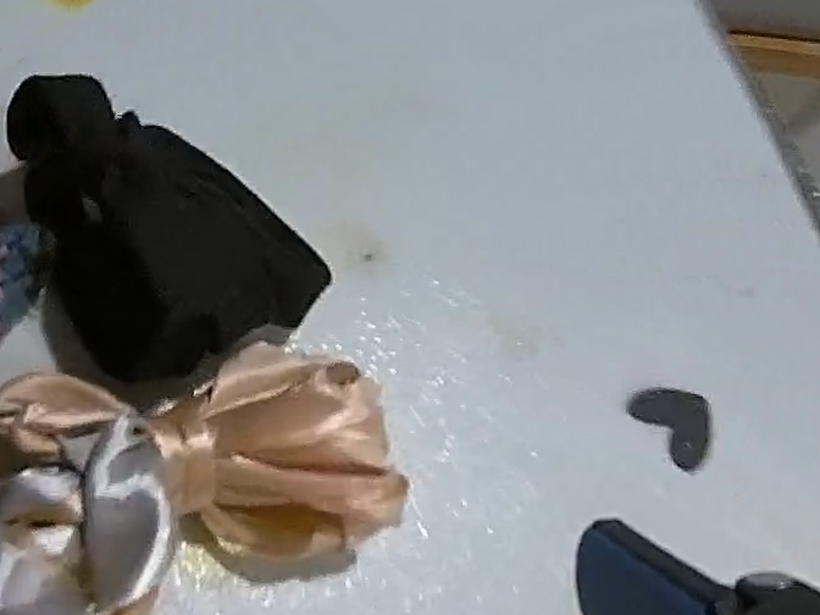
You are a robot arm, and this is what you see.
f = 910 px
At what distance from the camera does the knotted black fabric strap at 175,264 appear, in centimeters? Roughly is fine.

20 cm.

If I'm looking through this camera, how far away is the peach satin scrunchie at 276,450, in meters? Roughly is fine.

0.19 m.

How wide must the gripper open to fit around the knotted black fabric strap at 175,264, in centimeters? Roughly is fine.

5 cm.

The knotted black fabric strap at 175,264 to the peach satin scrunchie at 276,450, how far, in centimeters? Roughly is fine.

5 cm.

